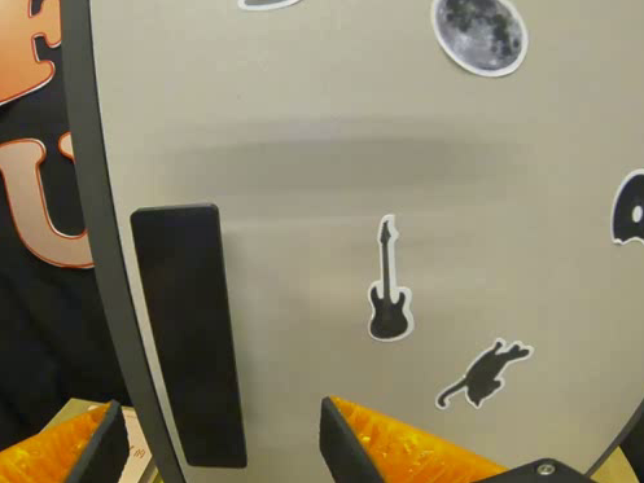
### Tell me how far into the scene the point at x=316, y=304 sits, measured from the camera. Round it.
17 centimeters.

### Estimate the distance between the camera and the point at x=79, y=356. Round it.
76 centimeters.

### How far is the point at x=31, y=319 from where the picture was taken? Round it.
74 centimeters.

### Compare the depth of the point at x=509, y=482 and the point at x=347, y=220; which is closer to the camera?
The point at x=509, y=482.

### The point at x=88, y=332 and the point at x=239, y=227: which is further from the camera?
The point at x=88, y=332.

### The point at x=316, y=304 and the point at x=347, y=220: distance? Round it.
4 centimeters.

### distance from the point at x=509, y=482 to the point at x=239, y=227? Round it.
13 centimeters.

